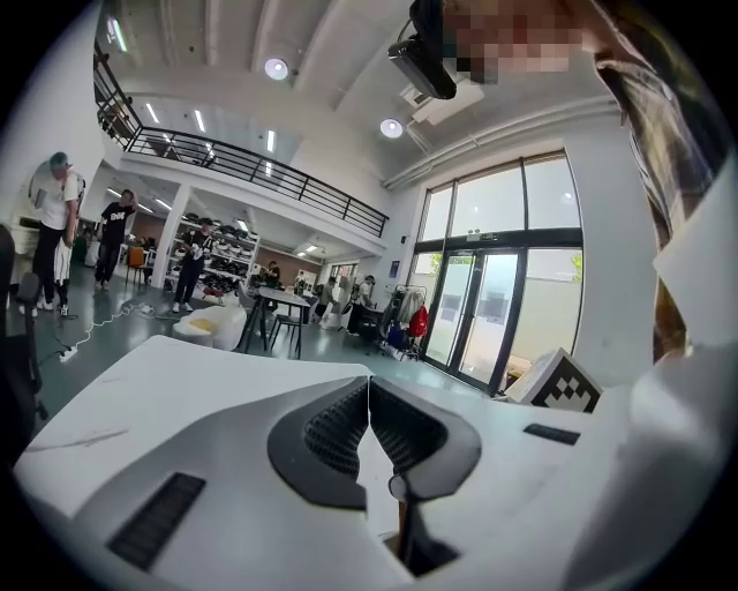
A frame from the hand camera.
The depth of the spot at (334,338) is 3.63 metres.
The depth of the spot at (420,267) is 4.03 metres.
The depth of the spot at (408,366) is 2.94 metres.
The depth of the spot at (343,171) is 4.23 metres.
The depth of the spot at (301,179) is 3.72 metres.
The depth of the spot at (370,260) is 5.29 metres.
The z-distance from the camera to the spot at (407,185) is 4.57 metres.
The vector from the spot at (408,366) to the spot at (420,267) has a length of 2.29 metres.
